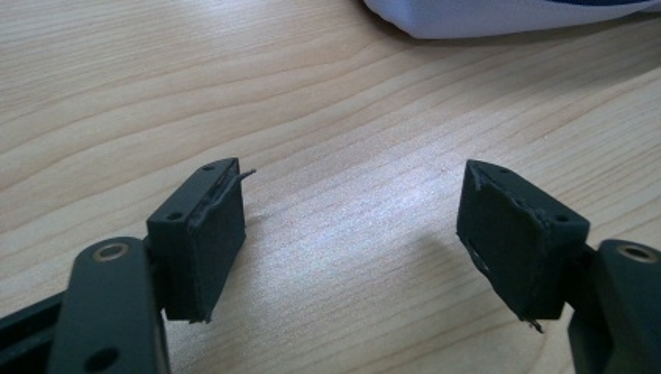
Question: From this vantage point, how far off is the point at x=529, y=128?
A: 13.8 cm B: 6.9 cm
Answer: A: 13.8 cm

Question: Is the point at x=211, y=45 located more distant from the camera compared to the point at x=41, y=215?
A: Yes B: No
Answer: A: Yes

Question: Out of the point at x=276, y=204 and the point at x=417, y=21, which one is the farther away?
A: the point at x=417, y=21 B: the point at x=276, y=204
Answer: A: the point at x=417, y=21

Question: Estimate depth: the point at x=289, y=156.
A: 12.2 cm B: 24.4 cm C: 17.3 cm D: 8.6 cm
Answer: A: 12.2 cm

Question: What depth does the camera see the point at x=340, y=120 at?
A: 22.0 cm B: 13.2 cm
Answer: B: 13.2 cm

